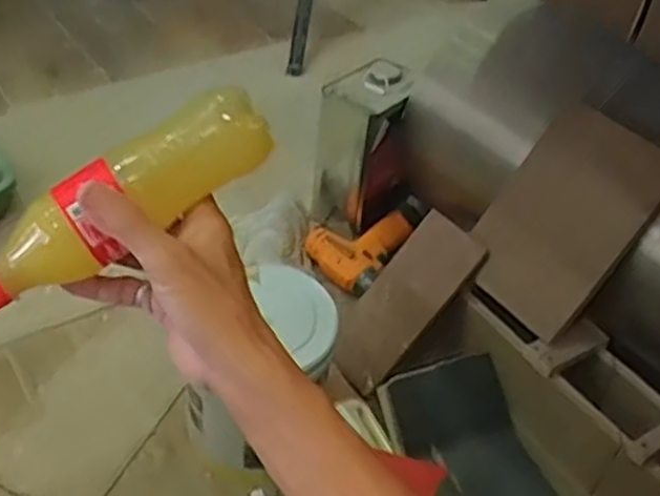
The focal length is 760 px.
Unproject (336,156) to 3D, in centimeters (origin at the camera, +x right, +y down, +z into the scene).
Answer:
(0.9, -14.0, 116.1)

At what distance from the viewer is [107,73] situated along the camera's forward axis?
1.515 meters

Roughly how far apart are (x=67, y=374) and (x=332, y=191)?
1.624 feet

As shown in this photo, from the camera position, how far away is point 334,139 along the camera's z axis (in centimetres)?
114.8

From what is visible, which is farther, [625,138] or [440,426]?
[440,426]

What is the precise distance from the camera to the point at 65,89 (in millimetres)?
1475

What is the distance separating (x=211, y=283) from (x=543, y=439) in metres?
0.660

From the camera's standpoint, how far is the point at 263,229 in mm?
1172

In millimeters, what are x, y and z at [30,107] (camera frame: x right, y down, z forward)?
(-575, -270, 1434)

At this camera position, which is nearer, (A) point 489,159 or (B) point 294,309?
(B) point 294,309

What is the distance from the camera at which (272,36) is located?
5.777 ft

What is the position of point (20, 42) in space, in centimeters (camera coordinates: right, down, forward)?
(-64.0, -42.5, 154.2)

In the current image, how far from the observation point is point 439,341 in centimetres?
99.2

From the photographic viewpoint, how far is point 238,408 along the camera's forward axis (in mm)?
406

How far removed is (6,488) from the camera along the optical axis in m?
0.851

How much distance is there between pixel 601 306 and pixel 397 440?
0.993 ft

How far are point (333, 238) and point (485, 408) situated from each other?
35.3 centimetres

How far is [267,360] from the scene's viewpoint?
0.401 meters

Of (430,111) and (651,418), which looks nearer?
(651,418)

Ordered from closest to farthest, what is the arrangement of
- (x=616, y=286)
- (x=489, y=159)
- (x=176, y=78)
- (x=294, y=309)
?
(x=294, y=309) → (x=616, y=286) → (x=489, y=159) → (x=176, y=78)

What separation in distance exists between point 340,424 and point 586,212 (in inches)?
23.50

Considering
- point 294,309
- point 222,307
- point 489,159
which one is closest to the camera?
point 222,307

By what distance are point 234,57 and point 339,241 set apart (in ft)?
1.927
